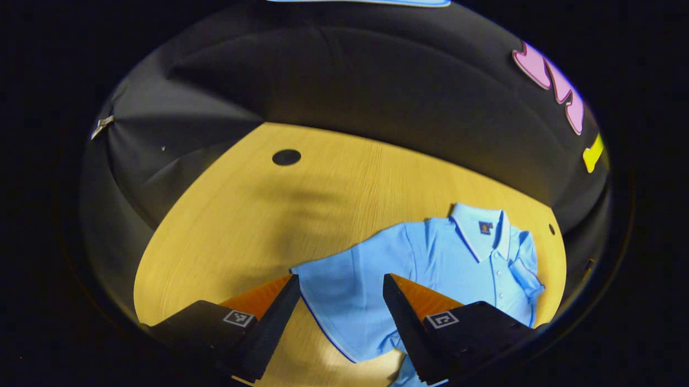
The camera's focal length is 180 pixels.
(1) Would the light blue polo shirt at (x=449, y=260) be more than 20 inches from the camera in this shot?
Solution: No
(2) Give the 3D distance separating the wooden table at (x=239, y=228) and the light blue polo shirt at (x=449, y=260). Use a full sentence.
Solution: A straight line from the wooden table at (x=239, y=228) to the light blue polo shirt at (x=449, y=260) would be 11 inches long.
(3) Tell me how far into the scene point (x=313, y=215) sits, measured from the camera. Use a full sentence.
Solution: Point (x=313, y=215) lies at roughly 9 inches from the camera.
